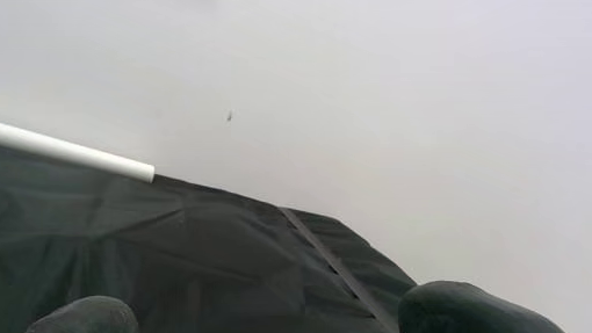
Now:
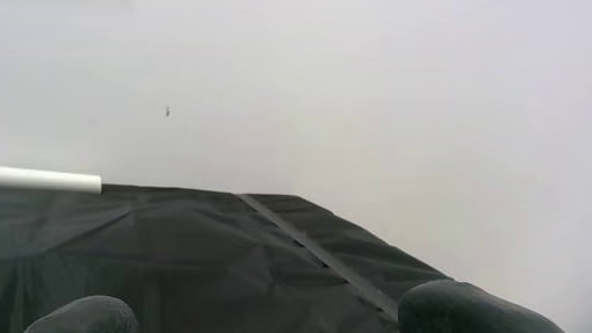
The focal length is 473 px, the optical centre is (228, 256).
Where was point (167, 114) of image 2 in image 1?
[228, 119]
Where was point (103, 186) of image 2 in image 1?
[155, 176]
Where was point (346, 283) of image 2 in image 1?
[373, 318]
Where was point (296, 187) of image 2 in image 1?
[337, 211]
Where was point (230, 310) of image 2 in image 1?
[262, 324]
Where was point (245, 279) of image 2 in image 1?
[279, 296]
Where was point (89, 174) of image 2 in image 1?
[144, 163]
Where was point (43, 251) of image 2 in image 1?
[99, 233]
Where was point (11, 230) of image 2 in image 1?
[70, 207]
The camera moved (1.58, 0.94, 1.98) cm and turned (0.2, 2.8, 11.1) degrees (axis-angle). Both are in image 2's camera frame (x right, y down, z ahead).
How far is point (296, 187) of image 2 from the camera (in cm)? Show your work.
Same point in image 1: (337, 211)
Lens distortion: small
Without the rotation = (337, 211) rotated by (-0.2, -2.8, -11.1) degrees = (303, 195)
Shift in y = 195 - 187 = 8 px, too small to triangulate
Depth ~ 73.0 cm
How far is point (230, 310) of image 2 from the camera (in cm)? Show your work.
Same point in image 1: (262, 324)
Lens distortion: small
Without the rotation = (262, 324) rotated by (-0.2, -2.8, -11.1) degrees = (252, 320)
Shift in x = 252 - 230 = 22 px
Pixels from centre = 252 - 228 = 24 px
Depth = (focal length * move right - pixels from centre * move ahead) / shift = (473 * 1.58 - 24 * 1.98) / 22 = (747.34 - 47.52) / 22 = 699.82 / 22 = 31.8 cm
